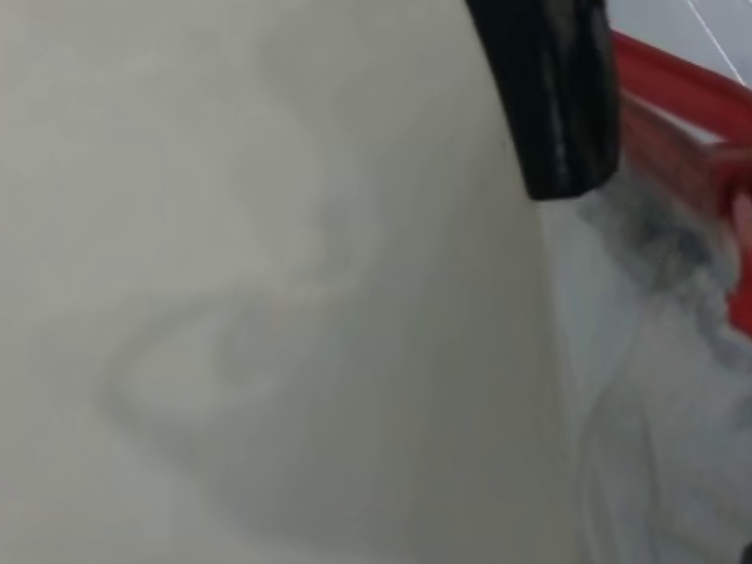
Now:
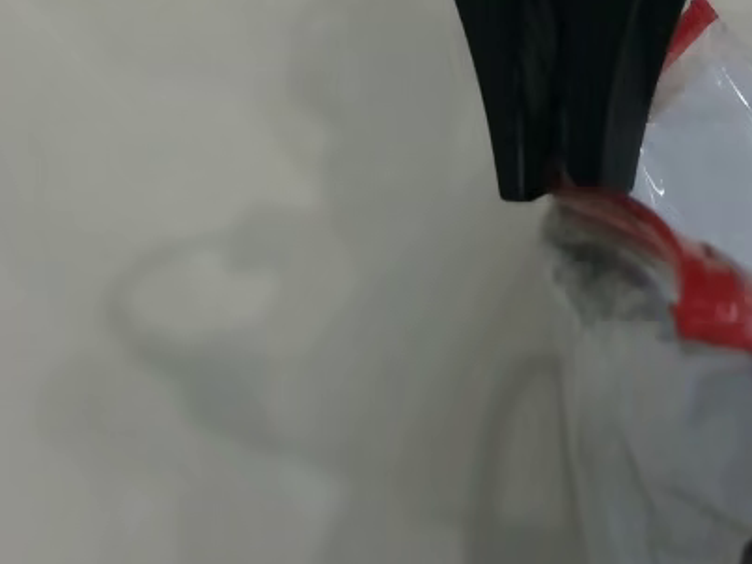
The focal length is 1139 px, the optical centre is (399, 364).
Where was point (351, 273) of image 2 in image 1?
[291, 225]
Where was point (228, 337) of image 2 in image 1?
[170, 305]
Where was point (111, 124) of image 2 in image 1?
[27, 94]
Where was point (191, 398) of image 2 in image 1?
[138, 373]
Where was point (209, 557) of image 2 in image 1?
[173, 535]
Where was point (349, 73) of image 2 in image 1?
[270, 14]
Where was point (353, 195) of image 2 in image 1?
[286, 143]
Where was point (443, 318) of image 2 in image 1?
[389, 262]
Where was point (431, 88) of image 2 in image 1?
[357, 21]
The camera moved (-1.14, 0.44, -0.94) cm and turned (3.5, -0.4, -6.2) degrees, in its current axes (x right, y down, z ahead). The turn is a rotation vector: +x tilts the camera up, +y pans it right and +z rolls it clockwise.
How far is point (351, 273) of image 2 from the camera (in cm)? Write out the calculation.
In image 1: (291, 225)
Lens distortion: small
With the camera's turn undone = (291, 225) rotated by (-3.5, 0.4, 6.2) degrees = (311, 285)
Disparity in x = 311 − 351 = -40 px
Pixels from centre = 311 − 399 = -88 px
Depth = (focal length × move right − pixels from centre × move ahead) / disparity = (1139 × (-1.14) − (-88) × (-0.94)) / (-40) = (-1298.46 − 82.72) / (-40) = -1381.18 / (-40) = 34.5 cm
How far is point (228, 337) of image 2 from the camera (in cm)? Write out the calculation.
In image 1: (170, 305)
Lens distortion: small
With the camera's turn undone = (170, 305) rotated by (-3.5, 0.4, 6.2) degrees = (183, 351)
Disparity in x = 183 − 228 = -45 px
Pixels from centre = 183 − 399 = -216 px
Depth = (focal length × move right − pixels from centre × move ahead) / disparity = (1139 × (-1.14) − (-216) × (-0.94)) / (-45) = (-1298.46 − 203.04) / (-45) = -1501.5 / (-45) = 33.4 cm
